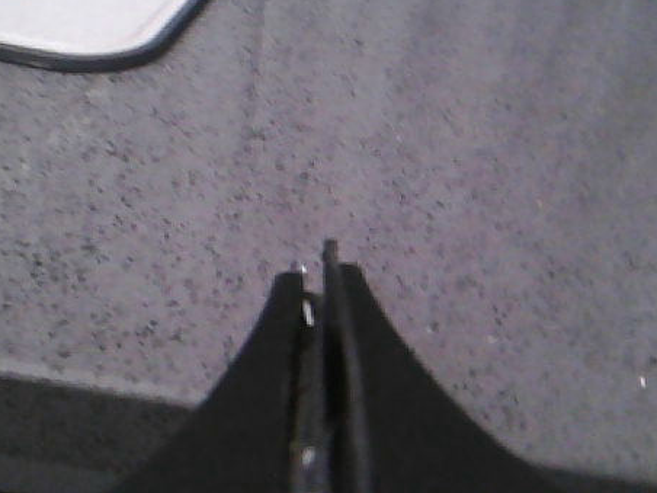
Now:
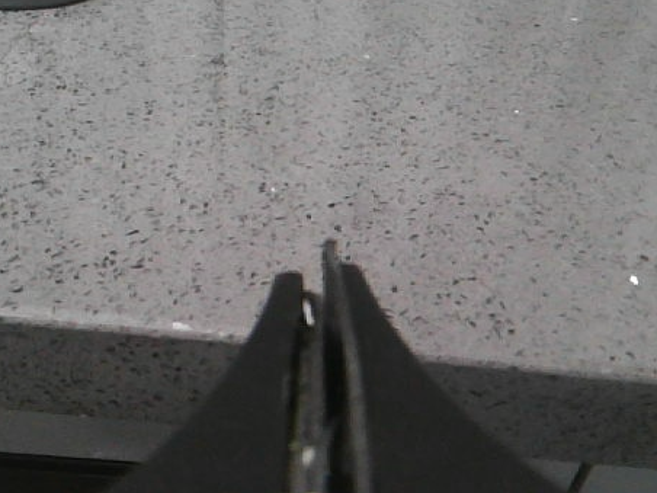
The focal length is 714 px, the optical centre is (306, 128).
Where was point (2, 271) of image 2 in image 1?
[51, 334]
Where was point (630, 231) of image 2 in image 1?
[641, 333]
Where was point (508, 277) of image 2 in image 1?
[521, 373]
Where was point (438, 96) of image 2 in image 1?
[464, 183]
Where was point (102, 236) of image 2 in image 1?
[144, 305]
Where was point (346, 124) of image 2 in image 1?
[375, 206]
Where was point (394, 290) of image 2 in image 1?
hidden
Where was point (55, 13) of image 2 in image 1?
[111, 78]
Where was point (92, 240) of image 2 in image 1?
[134, 309]
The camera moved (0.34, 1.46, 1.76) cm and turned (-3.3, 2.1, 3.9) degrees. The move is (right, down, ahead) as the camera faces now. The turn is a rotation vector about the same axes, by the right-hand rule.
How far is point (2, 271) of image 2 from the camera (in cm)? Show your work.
Same point in image 1: (51, 334)
Lens distortion: small
Without the rotation = (51, 334) rotated by (3.3, -2.1, -3.9) degrees = (39, 310)
Disparity in y = 310 - 271 = 39 px
Pixels from centre = 310 - 128 = 182 px
Depth = (focal length * move down - pixels from centre * move ahead) / disparity = (714 * 1.46 - 182 * 1.76) / 39 = (1042.44 - 320.32) / 39 = 722.12 / 39 = 18.5 cm
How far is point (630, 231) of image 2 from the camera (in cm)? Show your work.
Same point in image 1: (641, 333)
Lens distortion: small
Without the rotation = (641, 333) rotated by (3.3, -2.1, -3.9) degrees = (617, 265)
Disparity in y = 265 - 231 = 34 px
Pixels from centre = 265 - 128 = 137 px
Depth = (focal length * move down - pixels from centre * move ahead) / disparity = (714 * 1.46 - 137 * 1.76) / 34 = (1042.44 - 241.12) / 34 = 801.32 / 34 = 23.6 cm
